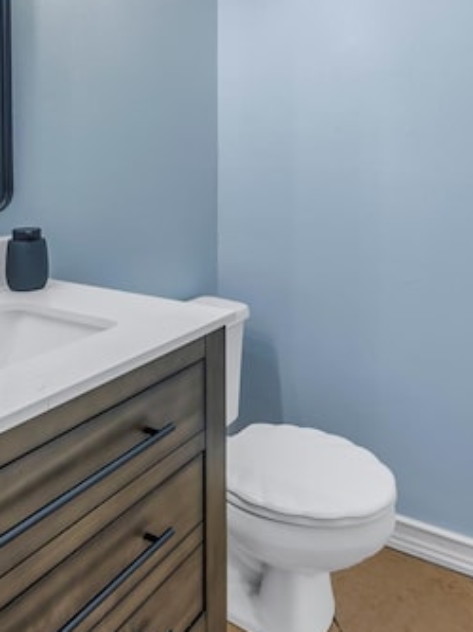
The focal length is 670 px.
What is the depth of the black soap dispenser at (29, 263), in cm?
142.7
